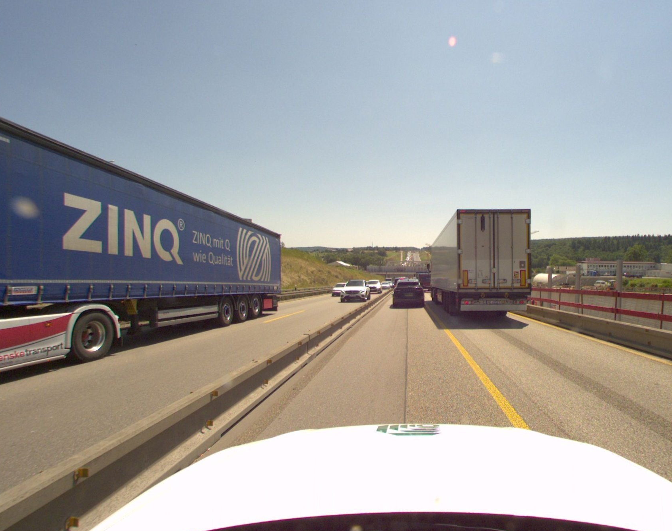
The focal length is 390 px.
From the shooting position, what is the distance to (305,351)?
744 cm

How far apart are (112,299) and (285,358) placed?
15.5 feet

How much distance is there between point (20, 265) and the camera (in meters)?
7.12

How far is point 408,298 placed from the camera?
20.4m

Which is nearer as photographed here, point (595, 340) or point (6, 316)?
point (6, 316)

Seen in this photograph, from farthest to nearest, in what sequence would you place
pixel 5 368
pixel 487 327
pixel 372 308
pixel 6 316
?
pixel 372 308 > pixel 487 327 > pixel 6 316 > pixel 5 368

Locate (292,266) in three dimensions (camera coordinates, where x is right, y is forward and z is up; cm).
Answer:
(-642, 6673, -21)

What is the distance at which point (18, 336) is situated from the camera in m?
7.06

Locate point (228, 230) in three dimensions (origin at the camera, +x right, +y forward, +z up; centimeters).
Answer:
(-355, 1438, 118)

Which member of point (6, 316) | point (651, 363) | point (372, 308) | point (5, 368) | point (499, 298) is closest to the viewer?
point (651, 363)

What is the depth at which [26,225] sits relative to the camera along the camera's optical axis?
286 inches

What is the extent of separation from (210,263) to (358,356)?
23.1 feet

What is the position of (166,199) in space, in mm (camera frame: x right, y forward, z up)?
(-4190, 10908, 1662)

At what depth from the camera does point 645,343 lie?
7.02 meters

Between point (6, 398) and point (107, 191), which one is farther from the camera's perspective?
point (107, 191)

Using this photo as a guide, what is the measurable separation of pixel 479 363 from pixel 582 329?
5253mm

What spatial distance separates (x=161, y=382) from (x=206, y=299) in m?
7.85

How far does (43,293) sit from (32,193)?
1631mm

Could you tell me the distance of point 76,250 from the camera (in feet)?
26.7

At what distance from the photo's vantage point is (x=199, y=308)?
1254cm

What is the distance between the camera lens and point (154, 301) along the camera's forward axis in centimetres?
1114

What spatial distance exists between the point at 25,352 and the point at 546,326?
1253 cm

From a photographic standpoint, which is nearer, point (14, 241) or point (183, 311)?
point (14, 241)
